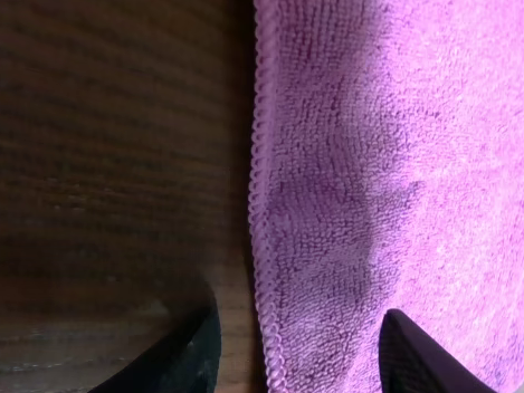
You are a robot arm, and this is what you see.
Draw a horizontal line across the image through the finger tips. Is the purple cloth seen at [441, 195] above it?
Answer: Yep
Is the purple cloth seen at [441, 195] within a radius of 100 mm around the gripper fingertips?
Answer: Yep
